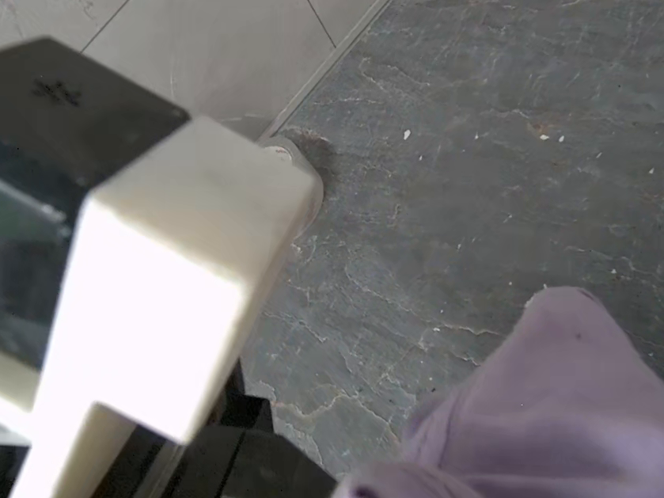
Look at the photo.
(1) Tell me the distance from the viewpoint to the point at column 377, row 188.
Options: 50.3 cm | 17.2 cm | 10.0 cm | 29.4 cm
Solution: 50.3 cm
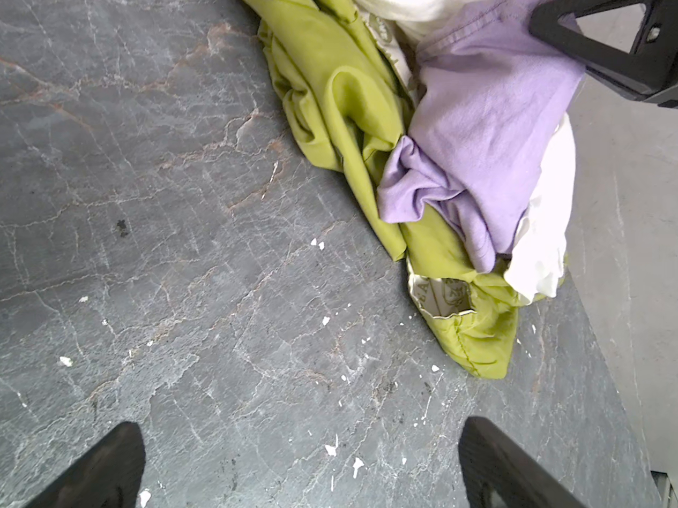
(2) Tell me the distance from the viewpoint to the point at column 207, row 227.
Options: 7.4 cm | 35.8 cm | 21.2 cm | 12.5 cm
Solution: 21.2 cm
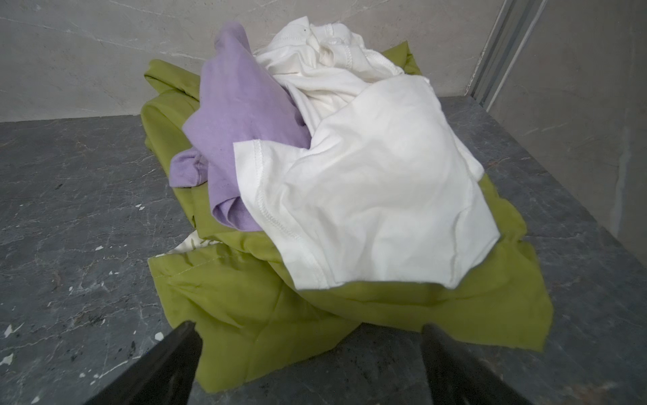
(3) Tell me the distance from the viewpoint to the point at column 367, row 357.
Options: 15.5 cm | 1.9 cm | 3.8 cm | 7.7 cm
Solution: 15.5 cm
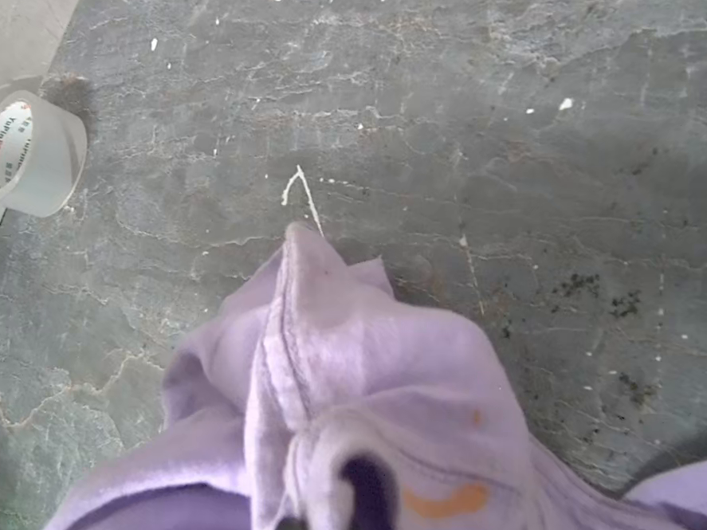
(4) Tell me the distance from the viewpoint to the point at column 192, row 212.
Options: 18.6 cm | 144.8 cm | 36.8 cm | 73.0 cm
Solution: 36.8 cm
